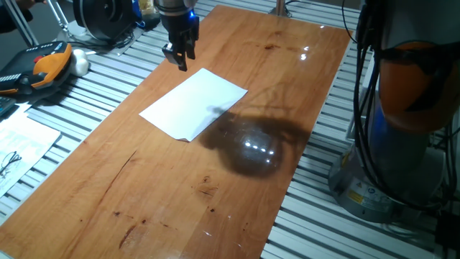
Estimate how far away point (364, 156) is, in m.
0.687
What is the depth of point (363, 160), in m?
0.691
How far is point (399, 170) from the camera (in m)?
0.653
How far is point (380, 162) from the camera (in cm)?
66.2
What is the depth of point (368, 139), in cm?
68.1
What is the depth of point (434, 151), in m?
0.657
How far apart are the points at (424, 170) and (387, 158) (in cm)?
8.3
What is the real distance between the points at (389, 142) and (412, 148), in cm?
4.4
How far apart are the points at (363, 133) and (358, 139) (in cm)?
1.8
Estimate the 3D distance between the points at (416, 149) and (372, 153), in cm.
7.9
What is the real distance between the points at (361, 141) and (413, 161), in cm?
10.2
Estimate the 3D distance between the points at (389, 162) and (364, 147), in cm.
5.7
